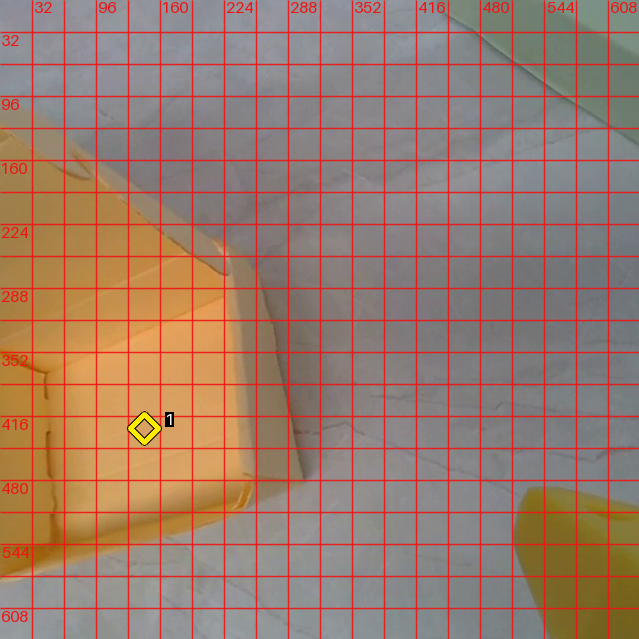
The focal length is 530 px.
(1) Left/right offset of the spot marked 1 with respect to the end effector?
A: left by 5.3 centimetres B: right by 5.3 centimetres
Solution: A
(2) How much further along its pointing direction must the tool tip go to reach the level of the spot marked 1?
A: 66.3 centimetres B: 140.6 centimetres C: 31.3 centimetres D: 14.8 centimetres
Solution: D
